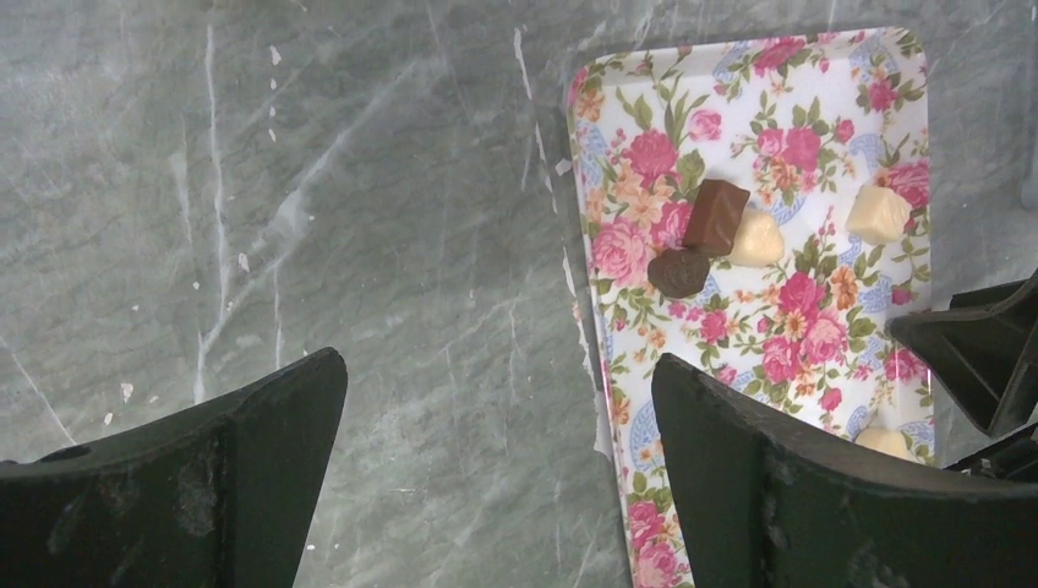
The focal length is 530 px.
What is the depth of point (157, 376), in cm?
21.0
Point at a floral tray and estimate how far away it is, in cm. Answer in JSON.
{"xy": [638, 159], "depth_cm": 25.6}
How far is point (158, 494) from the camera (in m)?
0.073
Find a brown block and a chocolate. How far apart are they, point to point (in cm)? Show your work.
Brown block: pixel (715, 216), depth ≈ 25.6 cm
Chocolate: pixel (677, 271), depth ≈ 25.2 cm
Difference across the image ≈ 3.4 cm
Depth difference = 25.6 - 25.2 = 0.4 cm
Total distance = sqrt(difference across the image^2 + depth difference^2) = sqrt(3.4^2 + 0.4^2) = 3.4 cm
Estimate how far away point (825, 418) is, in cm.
31.4
